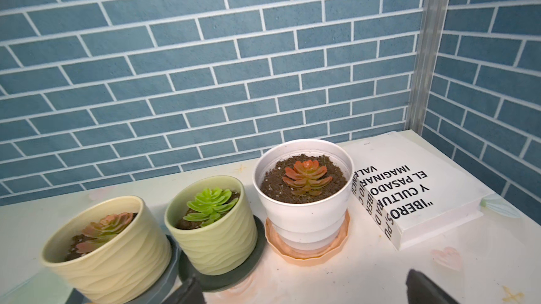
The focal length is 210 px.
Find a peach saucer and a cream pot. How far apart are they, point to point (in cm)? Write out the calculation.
Peach saucer: at (308, 256), depth ≈ 30.4 cm
Cream pot: at (112, 266), depth ≈ 24.9 cm
Gap in the image plane ≈ 23.7 cm
Depth gap = 30.4 − 24.9 = 5.5 cm
Total distance = √(gap in the image plane² + depth gap²) = √(23.7² + 5.5²) = 24.3 cm
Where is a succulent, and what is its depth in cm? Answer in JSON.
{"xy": [304, 175], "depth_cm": 28.6}
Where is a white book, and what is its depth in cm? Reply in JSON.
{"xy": [427, 192], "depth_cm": 33.3}
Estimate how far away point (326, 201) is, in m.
0.229
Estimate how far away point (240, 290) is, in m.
0.286
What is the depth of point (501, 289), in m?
0.252
